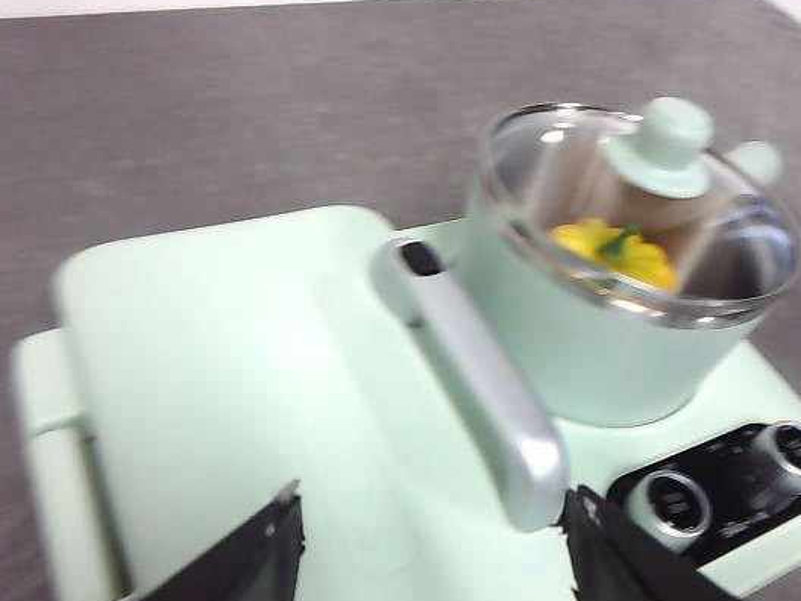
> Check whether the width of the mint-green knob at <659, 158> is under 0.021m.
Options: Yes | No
No
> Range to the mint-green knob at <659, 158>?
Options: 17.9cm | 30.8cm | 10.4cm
30.8cm
